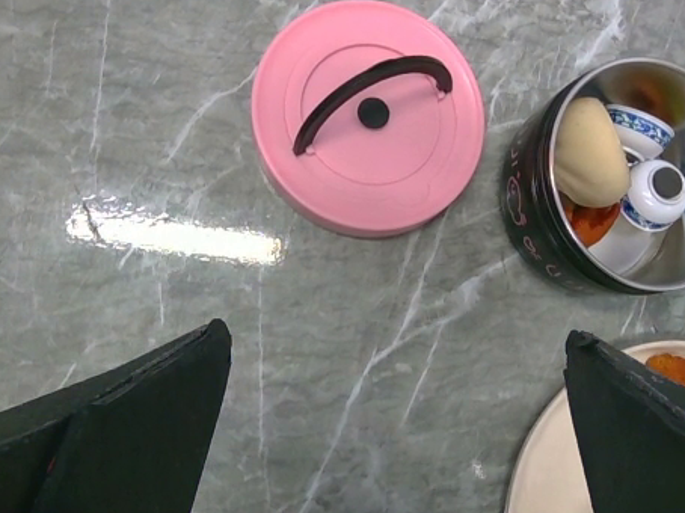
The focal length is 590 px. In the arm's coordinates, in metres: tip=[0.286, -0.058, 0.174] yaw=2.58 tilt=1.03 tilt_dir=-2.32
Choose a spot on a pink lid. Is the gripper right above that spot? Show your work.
Pink lid: pixel (388, 150)
Spot straight below the gripper: (318, 342)
Error right in the picture ≈ 0.030 m
Error up in the picture ≈ 0.099 m
Picture right, in the arm's axes = (cos(yaw), sin(yaw)) = (cos(2.58), sin(2.58)) = (-0.846, 0.533)
Picture up, in the arm's axes = (-sin(yaw), cos(yaw)) = (-0.533, -0.846)
Move = error right · picture right + error up · picture up = 0.030 · (-0.846, 0.533) + 0.099 · (-0.533, -0.846) = (-0.078, -0.068) m
Goal = tip + move = (0.286, -0.058) + (-0.078, -0.068) = (0.208, -0.126) m
Length of the move = √((-0.078)² + (-0.068)²) = 0.103 m
Lined up (within 0.02 m)? 0.103 ≥ 0.02, so no
